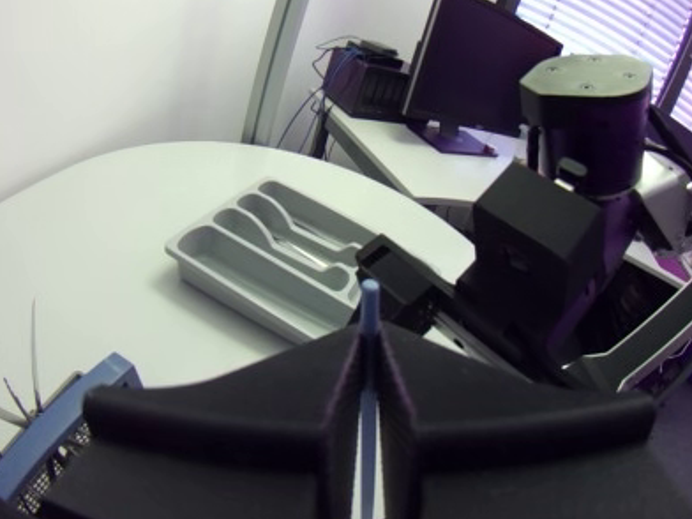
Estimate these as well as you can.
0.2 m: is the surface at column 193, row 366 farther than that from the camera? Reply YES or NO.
YES
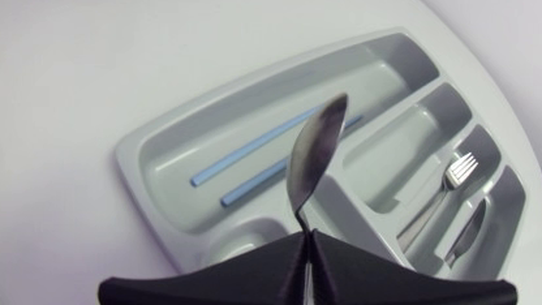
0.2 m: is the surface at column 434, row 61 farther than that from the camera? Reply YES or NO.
YES
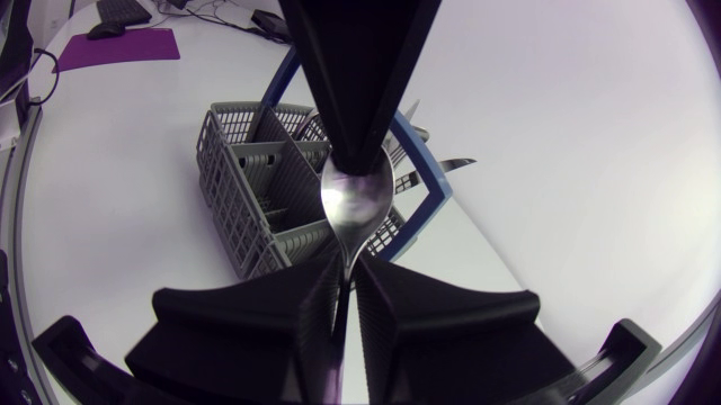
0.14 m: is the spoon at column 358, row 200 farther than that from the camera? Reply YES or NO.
NO
